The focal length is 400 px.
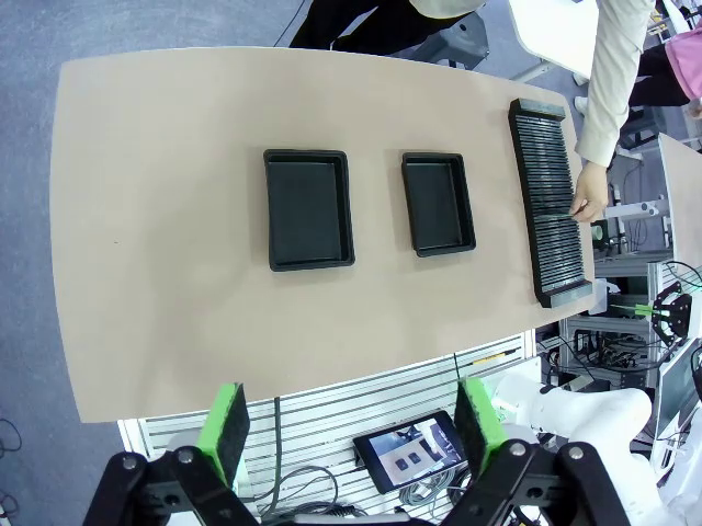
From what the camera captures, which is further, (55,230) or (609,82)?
(609,82)

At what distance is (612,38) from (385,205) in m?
0.548

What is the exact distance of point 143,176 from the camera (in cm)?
53.9

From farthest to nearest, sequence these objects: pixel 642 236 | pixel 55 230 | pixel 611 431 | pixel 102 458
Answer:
pixel 642 236, pixel 102 458, pixel 611 431, pixel 55 230

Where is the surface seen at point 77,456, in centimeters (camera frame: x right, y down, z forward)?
(-107.0, 73.8, 115.0)

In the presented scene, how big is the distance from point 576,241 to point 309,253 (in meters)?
0.676

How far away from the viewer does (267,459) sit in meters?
0.742

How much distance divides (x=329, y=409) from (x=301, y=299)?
29.8cm

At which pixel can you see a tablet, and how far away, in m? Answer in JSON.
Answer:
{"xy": [411, 449], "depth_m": 0.797}

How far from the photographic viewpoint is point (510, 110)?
812 millimetres

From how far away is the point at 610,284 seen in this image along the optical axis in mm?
2013

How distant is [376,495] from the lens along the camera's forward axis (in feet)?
2.750

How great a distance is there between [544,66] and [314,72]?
0.912 meters

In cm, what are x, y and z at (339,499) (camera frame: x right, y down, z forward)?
(-2.8, 53.4, 80.4)

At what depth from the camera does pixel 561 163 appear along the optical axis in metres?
0.865

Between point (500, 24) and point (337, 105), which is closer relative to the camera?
point (337, 105)

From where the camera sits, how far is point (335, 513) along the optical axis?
777 mm

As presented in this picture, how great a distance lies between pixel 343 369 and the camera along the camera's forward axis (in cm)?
66.2
